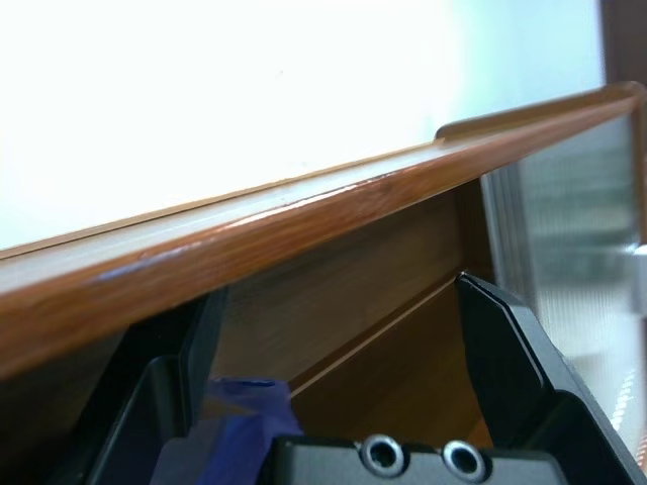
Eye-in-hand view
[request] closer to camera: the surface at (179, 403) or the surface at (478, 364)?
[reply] surface at (179, 403)
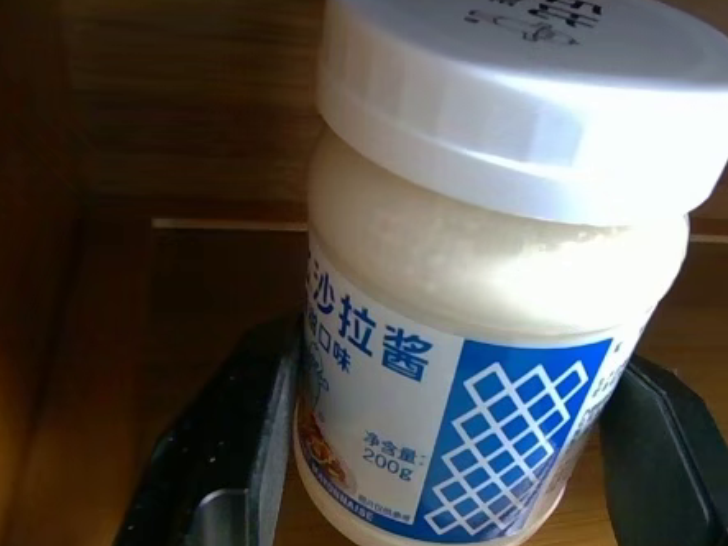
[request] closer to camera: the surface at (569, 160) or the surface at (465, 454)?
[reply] surface at (569, 160)
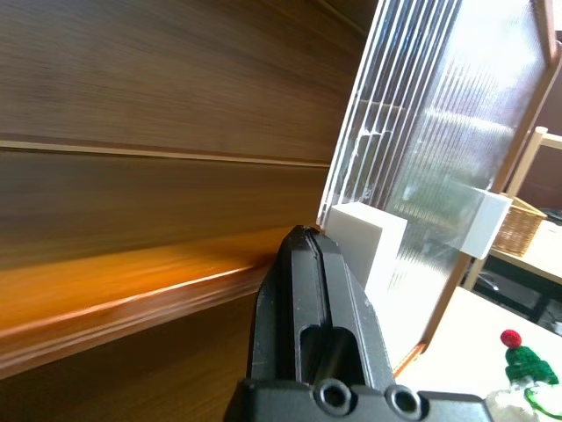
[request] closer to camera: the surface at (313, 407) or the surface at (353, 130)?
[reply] surface at (313, 407)
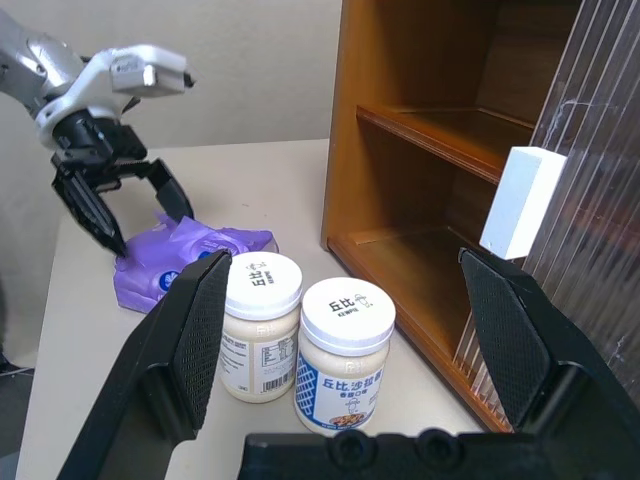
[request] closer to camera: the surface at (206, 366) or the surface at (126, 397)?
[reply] surface at (126, 397)
